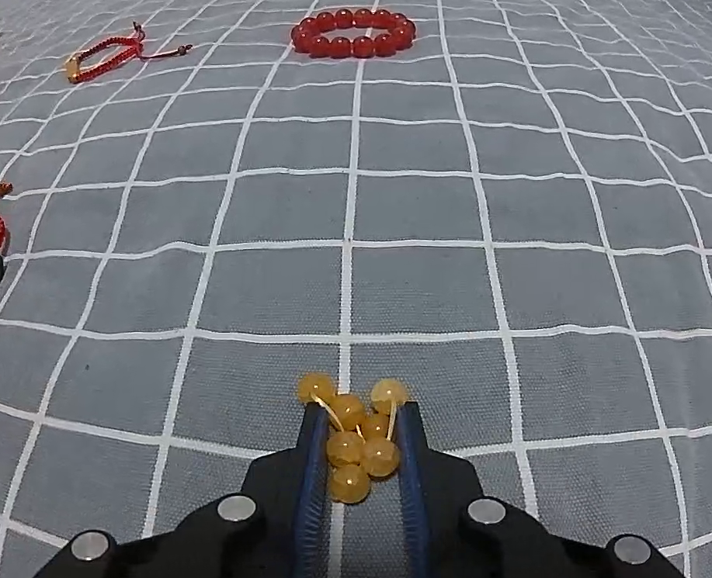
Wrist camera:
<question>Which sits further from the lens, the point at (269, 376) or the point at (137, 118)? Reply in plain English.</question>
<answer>The point at (137, 118) is the more distant one.</answer>
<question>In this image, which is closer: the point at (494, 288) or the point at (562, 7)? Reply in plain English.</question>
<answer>The closer one is the point at (494, 288).</answer>
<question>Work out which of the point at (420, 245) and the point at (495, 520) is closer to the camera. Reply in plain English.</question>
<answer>It looks like the point at (495, 520) is nearer.</answer>
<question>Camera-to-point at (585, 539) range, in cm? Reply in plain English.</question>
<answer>Maybe 10.1 cm.</answer>
